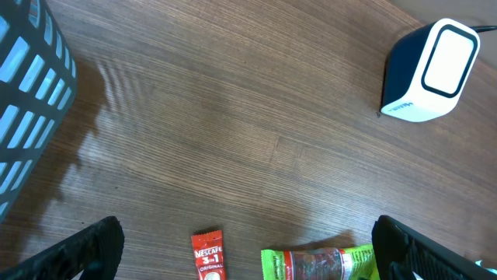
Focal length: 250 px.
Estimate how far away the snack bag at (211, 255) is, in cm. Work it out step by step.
Physical size ≈ 3.0 cm
Opposite edges: (195, 257), (222, 255)
Apparent size = √((222 − 195)² + (257 − 255)²) = 27 px
Depth = focal length × physical size / apparent size = 250 × 3.0 / 27 = 27.8 cm
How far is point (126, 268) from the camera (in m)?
0.263
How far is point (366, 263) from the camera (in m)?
0.338
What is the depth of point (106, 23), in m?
0.282
